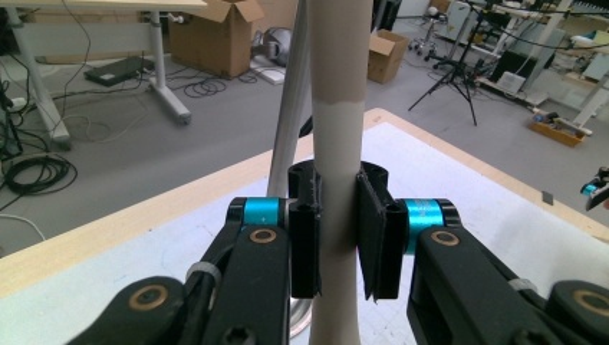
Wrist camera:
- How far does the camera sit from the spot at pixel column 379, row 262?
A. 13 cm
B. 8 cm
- B
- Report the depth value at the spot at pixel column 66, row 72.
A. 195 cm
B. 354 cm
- A
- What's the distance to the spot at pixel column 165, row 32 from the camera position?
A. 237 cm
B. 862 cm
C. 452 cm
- A
